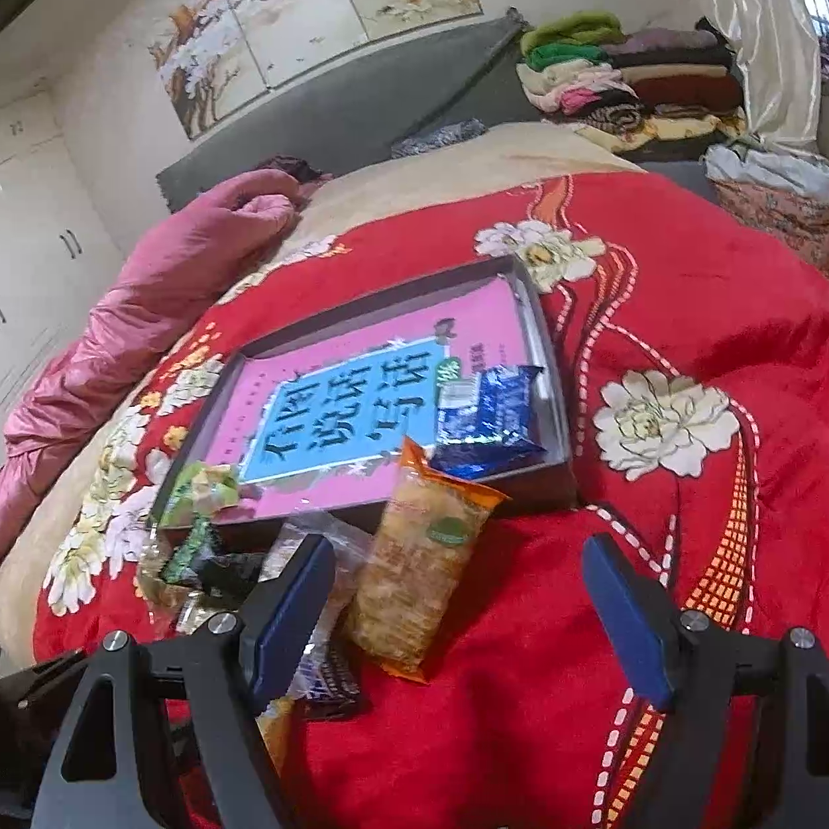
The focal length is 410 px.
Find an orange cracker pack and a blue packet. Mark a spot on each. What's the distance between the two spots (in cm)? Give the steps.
Orange cracker pack: pixel (423, 561), depth ~ 15.5 cm
Blue packet: pixel (490, 415), depth ~ 20.6 cm
Offset across the image ~ 6.6 cm
Depth offset = 20.6 - 15.5 = 5.1 cm
Straight-line distance = sqrt(offset across the image**2 + depth offset**2) = sqrt(6.6**2 + 5.1**2) = 8.3 cm
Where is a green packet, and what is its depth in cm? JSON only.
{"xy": [205, 492], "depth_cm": 24.4}
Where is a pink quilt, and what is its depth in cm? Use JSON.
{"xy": [155, 313], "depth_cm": 64.0}
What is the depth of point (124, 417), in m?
0.412
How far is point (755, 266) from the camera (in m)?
0.244
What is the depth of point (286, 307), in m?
0.491
